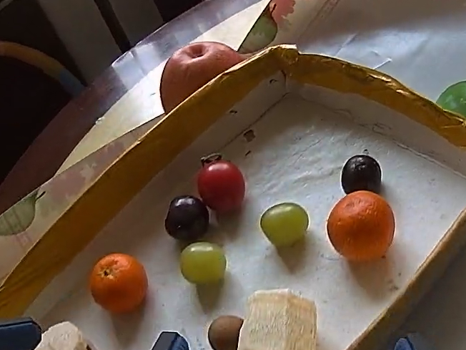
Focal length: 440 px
Input: To place the pale cut chunk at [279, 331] at the green grape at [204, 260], which direction across the image would it travel, left or right? Format: JSON
Output: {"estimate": "left"}
Input: Moving the tray at [286, 114] toward the green grape: is that a move to the left or to the right in this view? Format: JSON
Output: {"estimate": "left"}
Input: If the robot picked up the tray at [286, 114] and carried it over to the pale cut chunk, would it move up or down in the image? Format: JSON
Output: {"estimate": "down"}
Input: Is a gripper opening of 6.3 centimeters wide enough to fit around the cherry tomato at [219, 179]? Format: JSON
Output: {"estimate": true}
